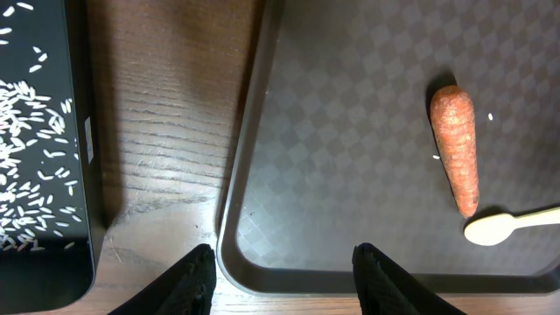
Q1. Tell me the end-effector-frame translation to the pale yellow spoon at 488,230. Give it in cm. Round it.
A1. It's 20 centimeters to the right, 11 centimeters down and 14 centimeters forward in the gripper's frame.

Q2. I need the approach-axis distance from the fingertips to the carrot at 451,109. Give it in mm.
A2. 113 millimeters in the pointing direction.

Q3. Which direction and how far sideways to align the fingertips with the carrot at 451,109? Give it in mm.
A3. Approximately 114 millimeters to the right.

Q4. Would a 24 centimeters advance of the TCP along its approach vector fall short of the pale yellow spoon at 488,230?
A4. No.

